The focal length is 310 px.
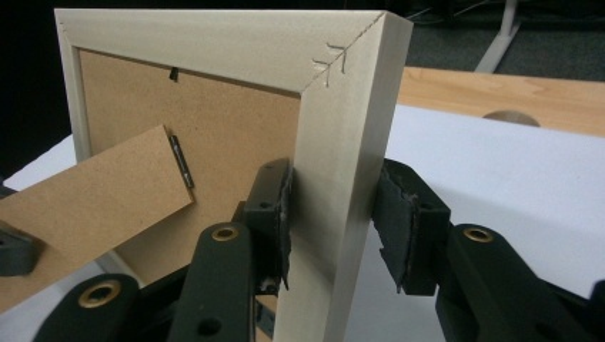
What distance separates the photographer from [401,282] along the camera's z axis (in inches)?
3.18

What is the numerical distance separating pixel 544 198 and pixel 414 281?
0.194 m

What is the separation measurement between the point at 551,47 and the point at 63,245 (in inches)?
66.91

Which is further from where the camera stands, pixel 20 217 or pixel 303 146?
pixel 20 217

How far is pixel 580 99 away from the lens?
0.289 metres

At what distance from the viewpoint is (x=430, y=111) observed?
0.995 feet

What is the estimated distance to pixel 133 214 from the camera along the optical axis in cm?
17.6

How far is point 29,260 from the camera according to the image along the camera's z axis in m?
0.157

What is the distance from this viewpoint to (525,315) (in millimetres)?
47

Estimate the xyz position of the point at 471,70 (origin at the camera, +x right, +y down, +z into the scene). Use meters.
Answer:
(0.712, -0.421, 1.295)

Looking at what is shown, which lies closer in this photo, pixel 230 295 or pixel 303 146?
pixel 230 295

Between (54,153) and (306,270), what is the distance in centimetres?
50.1

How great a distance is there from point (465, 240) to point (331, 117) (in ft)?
0.145

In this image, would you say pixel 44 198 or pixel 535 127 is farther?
pixel 535 127

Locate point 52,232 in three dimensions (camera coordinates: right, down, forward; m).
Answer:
(-0.136, 0.034, 0.168)

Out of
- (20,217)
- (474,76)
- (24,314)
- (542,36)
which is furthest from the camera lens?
(542,36)

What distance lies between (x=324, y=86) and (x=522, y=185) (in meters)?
0.210

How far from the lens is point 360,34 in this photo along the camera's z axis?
77 mm

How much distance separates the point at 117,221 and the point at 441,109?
310 mm

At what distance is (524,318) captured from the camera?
0.154 ft

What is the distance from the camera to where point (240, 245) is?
0.213 feet

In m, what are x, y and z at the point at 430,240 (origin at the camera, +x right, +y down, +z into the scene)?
(0.031, 0.017, 0.075)

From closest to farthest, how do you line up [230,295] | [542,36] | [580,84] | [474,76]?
1. [230,295]
2. [580,84]
3. [474,76]
4. [542,36]
